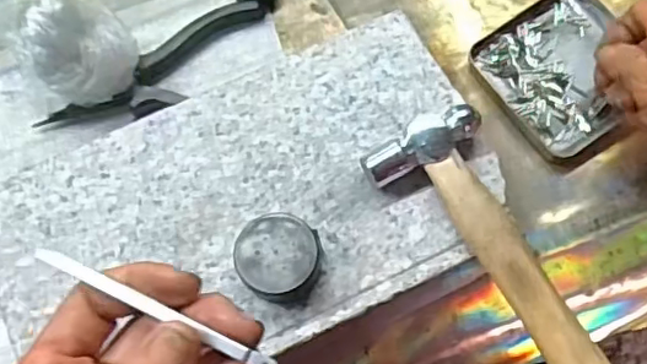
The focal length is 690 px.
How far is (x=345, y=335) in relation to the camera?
38.6 centimetres

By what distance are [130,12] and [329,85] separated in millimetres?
179

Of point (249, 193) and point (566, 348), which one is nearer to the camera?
point (566, 348)

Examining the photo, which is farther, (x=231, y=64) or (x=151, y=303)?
(x=231, y=64)

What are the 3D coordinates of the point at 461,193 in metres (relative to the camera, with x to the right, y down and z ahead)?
(0.066, 0.006, 0.322)

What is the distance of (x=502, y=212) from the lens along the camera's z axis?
316 mm

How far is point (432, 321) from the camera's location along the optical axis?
1.297ft

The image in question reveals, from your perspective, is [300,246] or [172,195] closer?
[300,246]

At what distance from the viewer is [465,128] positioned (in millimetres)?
335

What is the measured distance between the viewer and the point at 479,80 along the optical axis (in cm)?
44.2

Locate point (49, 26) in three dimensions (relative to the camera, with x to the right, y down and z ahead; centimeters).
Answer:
(-15.3, -8.7, 40.3)

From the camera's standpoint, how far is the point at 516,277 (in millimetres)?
304

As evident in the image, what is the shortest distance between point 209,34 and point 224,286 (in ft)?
0.68

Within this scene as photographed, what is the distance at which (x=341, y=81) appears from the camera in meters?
0.36

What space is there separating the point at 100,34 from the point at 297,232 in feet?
0.66

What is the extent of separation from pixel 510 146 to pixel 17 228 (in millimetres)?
282

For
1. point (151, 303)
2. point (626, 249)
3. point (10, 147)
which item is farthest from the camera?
point (10, 147)

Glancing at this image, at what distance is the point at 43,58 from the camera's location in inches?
16.01

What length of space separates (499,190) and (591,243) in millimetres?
104

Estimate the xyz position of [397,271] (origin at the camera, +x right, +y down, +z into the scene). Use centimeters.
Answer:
(3.6, 4.3, 32.5)

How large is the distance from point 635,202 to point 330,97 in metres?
0.20

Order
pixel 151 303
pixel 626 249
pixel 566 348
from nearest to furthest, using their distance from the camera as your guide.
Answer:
1. pixel 151 303
2. pixel 566 348
3. pixel 626 249

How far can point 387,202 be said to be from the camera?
1.104 feet
